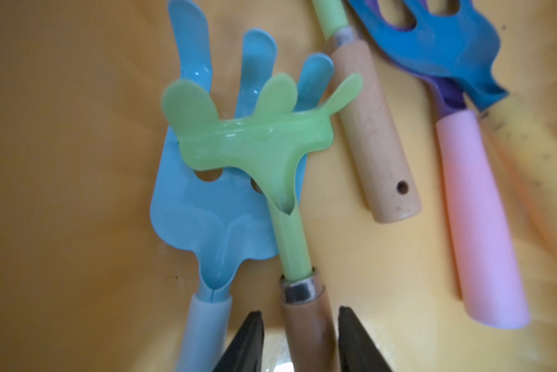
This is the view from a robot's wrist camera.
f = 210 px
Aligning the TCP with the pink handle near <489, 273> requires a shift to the right.
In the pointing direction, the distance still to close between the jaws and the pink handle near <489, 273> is 1.1 cm.
